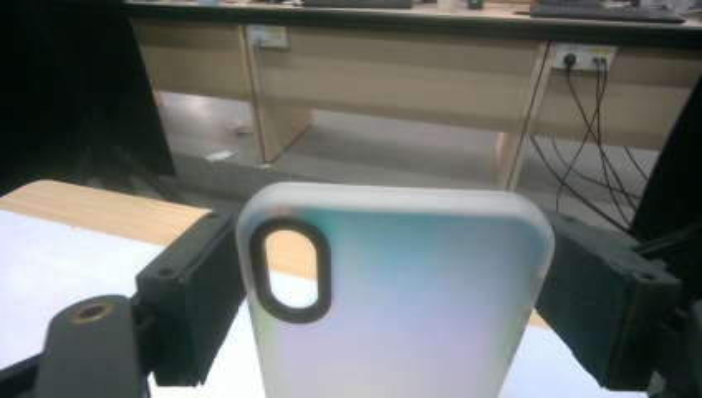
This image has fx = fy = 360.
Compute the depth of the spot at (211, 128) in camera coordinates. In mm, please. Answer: 2293 millimeters
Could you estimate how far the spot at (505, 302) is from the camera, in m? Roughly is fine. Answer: 0.08 meters
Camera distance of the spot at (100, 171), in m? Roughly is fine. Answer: 1.44 meters
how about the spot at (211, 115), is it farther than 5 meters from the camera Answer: nope
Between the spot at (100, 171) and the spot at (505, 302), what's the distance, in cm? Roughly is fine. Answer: 172 centimeters
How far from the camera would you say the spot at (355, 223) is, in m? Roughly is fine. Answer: 0.07 meters
